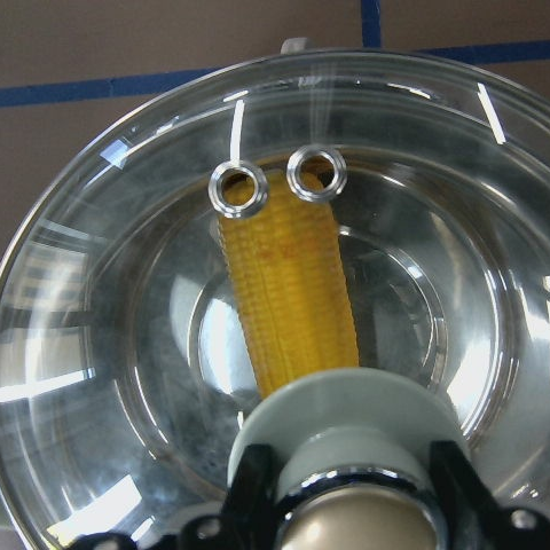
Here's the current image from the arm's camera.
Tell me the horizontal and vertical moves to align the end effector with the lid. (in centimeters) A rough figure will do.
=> Right: 6 centimetres, up: 6 centimetres
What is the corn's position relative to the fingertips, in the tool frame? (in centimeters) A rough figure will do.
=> Left: 2 centimetres, up: 6 centimetres, forward: 6 centimetres
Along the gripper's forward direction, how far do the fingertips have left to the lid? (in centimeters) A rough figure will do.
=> 11 centimetres
